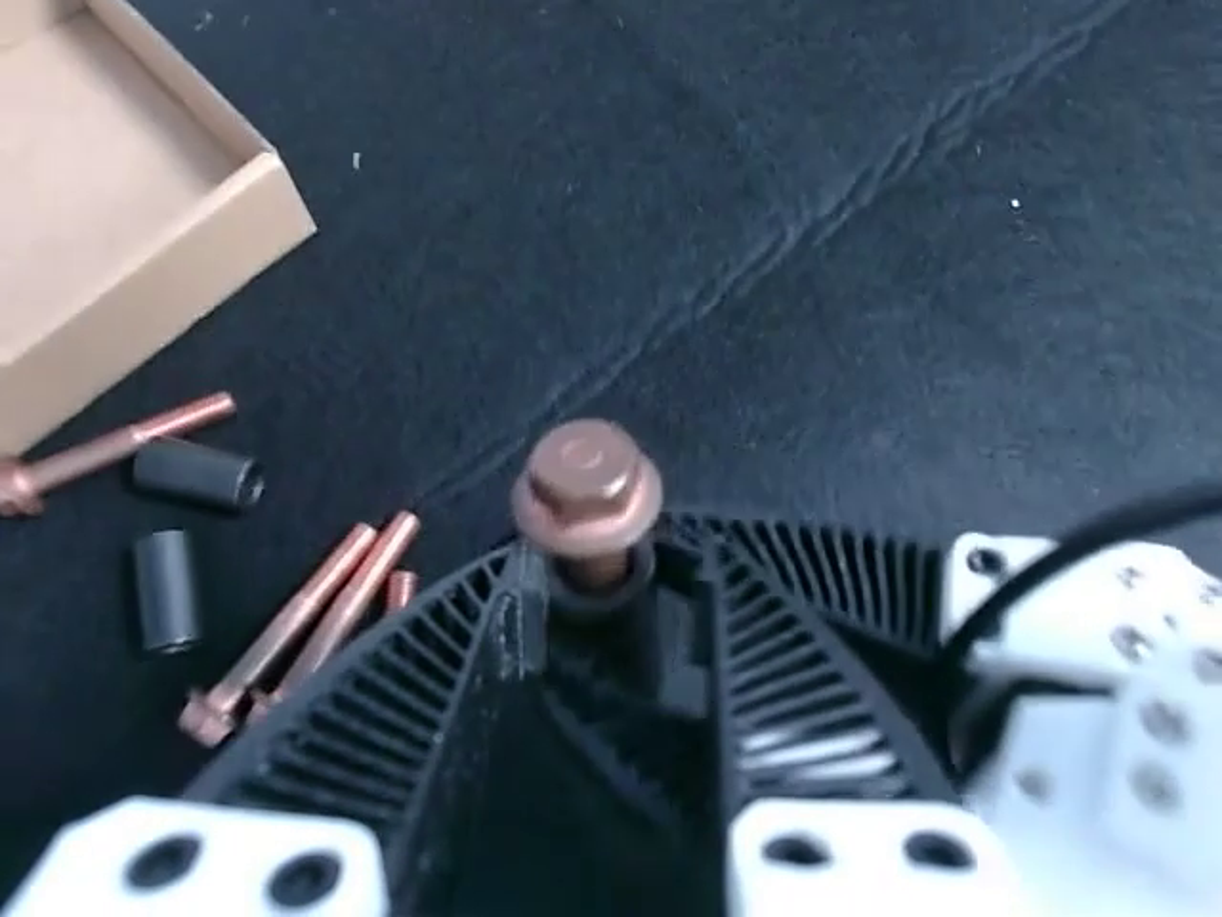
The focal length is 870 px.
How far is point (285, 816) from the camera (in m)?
0.079
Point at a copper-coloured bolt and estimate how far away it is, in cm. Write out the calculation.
Pixel: (587, 491)
Edges: (535, 448), (636, 542)
Span in the image = √((636 − 535)² + (542 − 448)²) = 138 px
Actual span ≈ 1.8 cm
Distance from the camera = focal length × actual span / span in the image = 870 × 1.8 / 138 = 11.3 cm
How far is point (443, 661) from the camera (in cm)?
10.2
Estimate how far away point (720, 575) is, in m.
0.116
